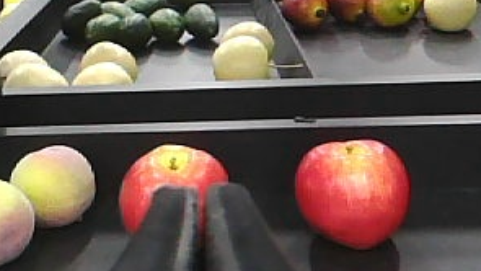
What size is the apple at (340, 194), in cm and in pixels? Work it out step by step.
Actual size ≈ 9.7 cm
Edges: (295, 194), (410, 194)
Size in the image = 410 - 295 = 115 px
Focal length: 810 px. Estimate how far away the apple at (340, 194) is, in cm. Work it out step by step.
Distance = focal length * actual size / size in the image = 810 * 9.7 / 115 = 68.3 cm
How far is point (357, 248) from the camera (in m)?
0.691
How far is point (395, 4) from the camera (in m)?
1.350
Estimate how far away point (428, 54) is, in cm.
123.8
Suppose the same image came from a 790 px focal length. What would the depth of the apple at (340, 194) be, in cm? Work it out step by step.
Distance = focal length * actual size / size in the image = 790 * 9.7 / 115 = 66.6 cm
